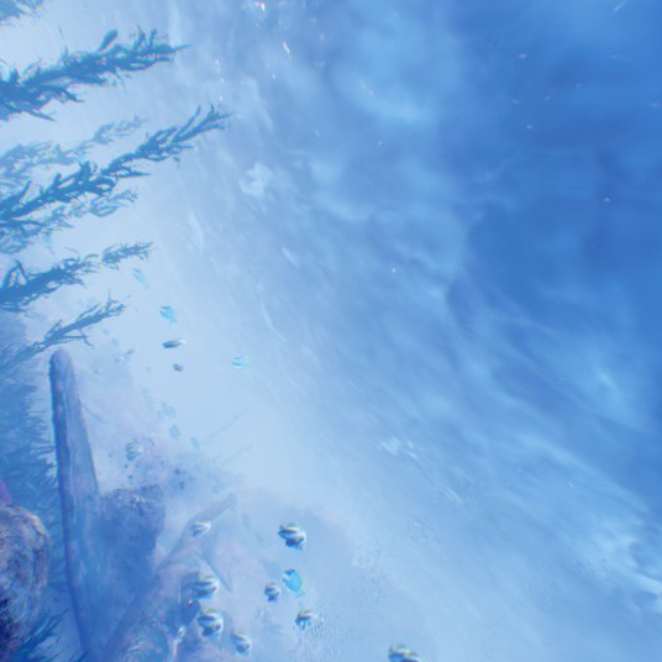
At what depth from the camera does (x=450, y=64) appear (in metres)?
9.40

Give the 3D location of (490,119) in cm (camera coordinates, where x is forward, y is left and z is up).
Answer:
(934, -354, 471)

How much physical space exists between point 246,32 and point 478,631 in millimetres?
39444

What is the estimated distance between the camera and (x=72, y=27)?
28213 millimetres

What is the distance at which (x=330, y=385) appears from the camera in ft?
86.3

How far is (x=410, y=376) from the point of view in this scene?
1775cm

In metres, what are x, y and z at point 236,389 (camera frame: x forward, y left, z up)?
(58.27, 14.35, -8.91)

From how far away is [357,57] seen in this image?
1118 cm

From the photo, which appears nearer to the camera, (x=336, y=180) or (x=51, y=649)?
(x=51, y=649)

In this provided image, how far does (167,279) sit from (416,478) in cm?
4415

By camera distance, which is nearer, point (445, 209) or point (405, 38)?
point (405, 38)

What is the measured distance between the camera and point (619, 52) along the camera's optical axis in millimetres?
7179

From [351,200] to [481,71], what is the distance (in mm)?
6163

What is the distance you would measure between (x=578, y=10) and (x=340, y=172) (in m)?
7.93

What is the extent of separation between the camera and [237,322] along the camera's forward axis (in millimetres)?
36452

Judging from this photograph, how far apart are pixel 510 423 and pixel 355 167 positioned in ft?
33.9

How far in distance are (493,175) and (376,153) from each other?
394cm

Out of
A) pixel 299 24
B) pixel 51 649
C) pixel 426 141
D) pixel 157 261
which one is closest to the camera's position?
pixel 51 649

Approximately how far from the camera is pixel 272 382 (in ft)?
126

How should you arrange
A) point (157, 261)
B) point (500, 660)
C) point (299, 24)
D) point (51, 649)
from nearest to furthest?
1. point (51, 649)
2. point (299, 24)
3. point (500, 660)
4. point (157, 261)

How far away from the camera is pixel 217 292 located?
36.0 m

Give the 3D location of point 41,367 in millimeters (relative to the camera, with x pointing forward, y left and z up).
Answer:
(15599, 12025, -1521)
